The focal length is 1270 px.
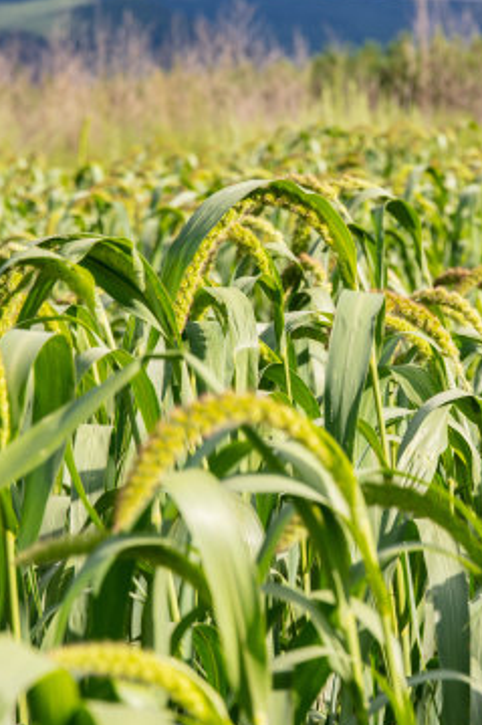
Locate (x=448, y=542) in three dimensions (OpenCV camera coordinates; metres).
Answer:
(0.19, 0.16, 1.13)

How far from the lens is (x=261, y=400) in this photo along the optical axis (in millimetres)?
654

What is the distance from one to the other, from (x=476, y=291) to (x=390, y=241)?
1.62 ft

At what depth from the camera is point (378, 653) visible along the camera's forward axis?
46.9 inches

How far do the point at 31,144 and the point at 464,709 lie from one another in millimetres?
11897

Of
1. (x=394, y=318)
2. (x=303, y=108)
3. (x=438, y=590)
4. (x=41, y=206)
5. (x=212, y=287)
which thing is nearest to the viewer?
(x=438, y=590)

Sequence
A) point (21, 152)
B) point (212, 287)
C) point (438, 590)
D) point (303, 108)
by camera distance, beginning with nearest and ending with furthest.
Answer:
point (438, 590), point (212, 287), point (21, 152), point (303, 108)

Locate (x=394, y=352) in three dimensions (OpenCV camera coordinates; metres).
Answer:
(0.21, -0.01, 1.77)

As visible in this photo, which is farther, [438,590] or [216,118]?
[216,118]

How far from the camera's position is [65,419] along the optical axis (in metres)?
0.78

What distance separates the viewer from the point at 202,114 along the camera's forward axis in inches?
541

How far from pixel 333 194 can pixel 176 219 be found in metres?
2.87

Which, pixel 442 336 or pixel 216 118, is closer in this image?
pixel 442 336

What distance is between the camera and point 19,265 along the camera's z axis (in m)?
1.12

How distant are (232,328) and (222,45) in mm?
14843

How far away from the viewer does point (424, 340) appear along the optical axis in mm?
1250

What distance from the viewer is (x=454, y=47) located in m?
16.6

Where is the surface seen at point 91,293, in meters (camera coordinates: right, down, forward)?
(-0.14, -0.06, 1.20)

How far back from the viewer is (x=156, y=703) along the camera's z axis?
27.0 inches

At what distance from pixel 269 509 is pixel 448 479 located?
0.98ft

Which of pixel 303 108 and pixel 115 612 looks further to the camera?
pixel 303 108

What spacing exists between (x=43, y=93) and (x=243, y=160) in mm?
6020

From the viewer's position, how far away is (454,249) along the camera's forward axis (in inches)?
180
